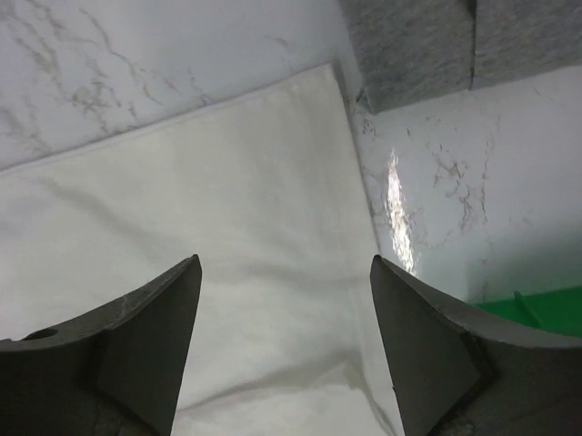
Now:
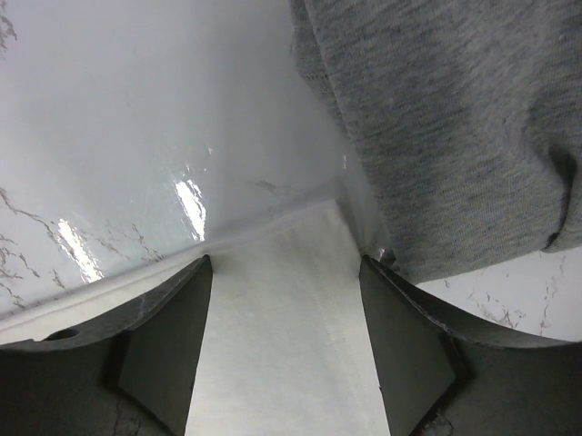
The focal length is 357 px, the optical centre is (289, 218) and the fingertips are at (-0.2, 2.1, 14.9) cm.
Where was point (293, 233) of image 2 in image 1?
[299, 87]
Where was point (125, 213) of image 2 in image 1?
[184, 60]
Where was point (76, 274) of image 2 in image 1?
[145, 107]
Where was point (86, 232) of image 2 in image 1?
[156, 71]
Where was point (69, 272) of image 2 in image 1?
[140, 105]
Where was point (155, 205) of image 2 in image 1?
[206, 55]
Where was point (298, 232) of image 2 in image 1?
[303, 86]
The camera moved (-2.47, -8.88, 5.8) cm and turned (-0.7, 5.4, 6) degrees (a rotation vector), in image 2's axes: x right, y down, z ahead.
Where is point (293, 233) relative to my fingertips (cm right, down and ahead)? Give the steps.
In image 1: (299, 87)
Lens distortion: small
Without the rotation = (299, 87) rotated by (0.7, -5.4, -6) degrees = (251, 83)
Shift in y = 83 − 233 = -150 px
Pixels from centre = 83 − 218 = -135 px
Depth = (focal length × move down − pixels from centre × move ahead) / shift = (357 × (-8.88) − (-135) × 5.8) / (-150) = (-3170.16 − (-783)) / (-150) = -2387.16 / (-150) = 15.9 cm
Right of the camera = (x − centre x) × depth / focal length = (293 − 289) × 15.9 / 357 = 0.2 cm
Down from the camera = (y − centre y) × depth / focal length = (233 − 218) × 15.9 / 357 = 0.7 cm
Offset = (right, down, depth) − fingertips = (0.2, 0.7, 15.9) − (-0.2, 2.1, 14.9) = (0.4, -1.4, 1.0) cm
Between the fingers? no
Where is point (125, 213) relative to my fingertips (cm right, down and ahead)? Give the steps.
In image 1: (184, 60)
Lens distortion: small
Without the rotation = (184, 60) rotated by (0.7, -5.4, -6) degrees = (129, 63)
Shift in y = 63 − 213 = -150 px
Pixels from centre = 63 − 218 = -155 px
Depth = (focal length × move down − pixels from centre × move ahead) / shift = (357 × (-8.88) − (-155) × 5.8) / (-150) = (-3170.16 − (-899)) / (-150) = -2271.16 / (-150) = 15.1 cm
Right of the camera = (x − centre x) × depth / focal length = (125 − 289) × 15.1 / 357 = -6.9 cm
Down from the camera = (y − centre y) × depth / focal length = (213 − 218) × 15.1 / 357 = -0.2 cm
Offset = (right, down, depth) − fingertips = (-6.9, -0.2, 15.1) − (-0.2, 2.1, 14.9) = (-6.7, -2.3, 0.2) cm
Between the fingers? no
